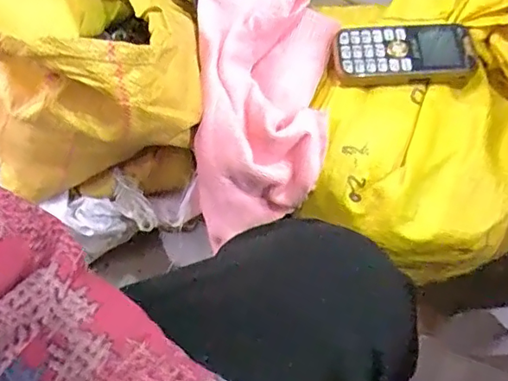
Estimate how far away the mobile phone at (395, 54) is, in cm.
52.0
